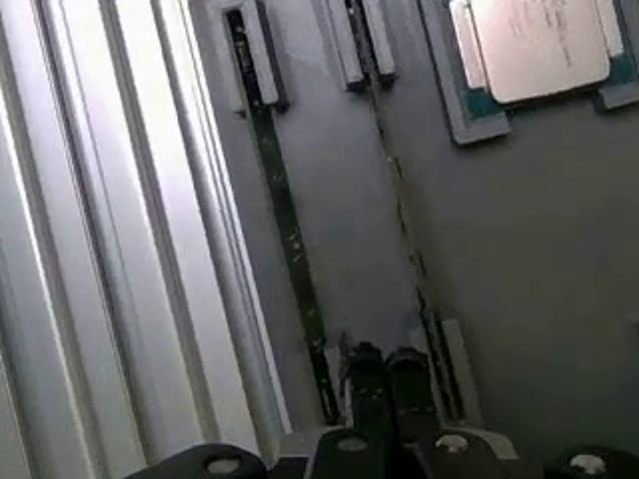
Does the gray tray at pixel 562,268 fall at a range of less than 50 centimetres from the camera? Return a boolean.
True
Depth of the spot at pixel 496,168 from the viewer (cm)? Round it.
25 centimetres
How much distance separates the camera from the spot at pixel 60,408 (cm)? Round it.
28 centimetres
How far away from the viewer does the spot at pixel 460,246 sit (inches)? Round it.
10 inches
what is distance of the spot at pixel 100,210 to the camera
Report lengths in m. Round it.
0.27 metres
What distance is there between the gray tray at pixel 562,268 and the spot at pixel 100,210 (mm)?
155 millimetres
